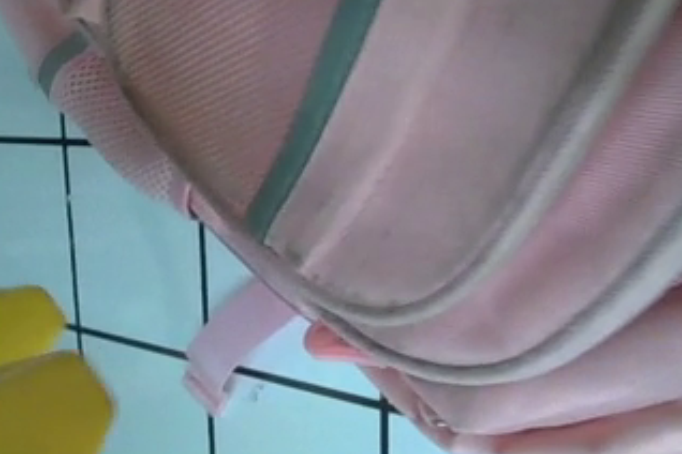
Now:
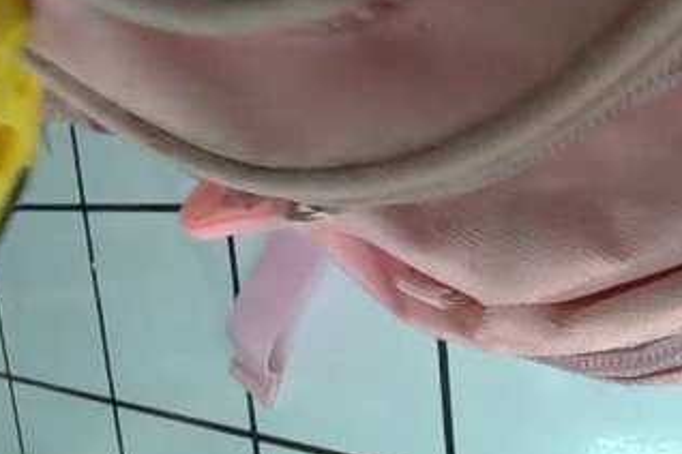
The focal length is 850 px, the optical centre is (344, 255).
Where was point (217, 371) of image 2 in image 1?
[177, 305]
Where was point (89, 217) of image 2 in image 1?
[68, 156]
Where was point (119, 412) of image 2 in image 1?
[82, 338]
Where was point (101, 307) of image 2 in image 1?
[74, 242]
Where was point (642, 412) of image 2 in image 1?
hidden
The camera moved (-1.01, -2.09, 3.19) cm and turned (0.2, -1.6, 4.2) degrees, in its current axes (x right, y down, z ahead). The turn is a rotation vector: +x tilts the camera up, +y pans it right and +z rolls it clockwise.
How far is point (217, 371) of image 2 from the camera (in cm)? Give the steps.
In image 1: (177, 305)
Lens distortion: small
Corrected for the turn = (177, 305) rotated by (-0.2, 1.6, -4.2) degrees = (206, 319)
Disparity in y = 319 - 371 = -52 px
Pixels from centre = 319 - 255 = 64 px
Depth = (focal length * move down - pixels from centre * move ahead) / disparity = (850 * (-2.09) - 64 * 3.19) / (-52) = (-1776.5 - 204.16) / (-52) = -1980.66 / (-52) = 38.1 cm
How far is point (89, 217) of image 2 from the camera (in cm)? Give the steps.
In image 1: (68, 156)
Lens distortion: small
Corrected for the turn = (68, 156) rotated by (-0.2, 1.6, -4.2) degrees = (88, 179)
Disparity in y = 179 - 217 = -38 px
Pixels from centre = 179 - 255 = -76 px
Depth = (focal length * move down - pixels from centre * move ahead) / disparity = (850 * (-2.09) - (-76) * 3.19) / (-38) = (-1776.5 - (-242.44)) / (-38) = -1534.06 / (-38) = 40.4 cm
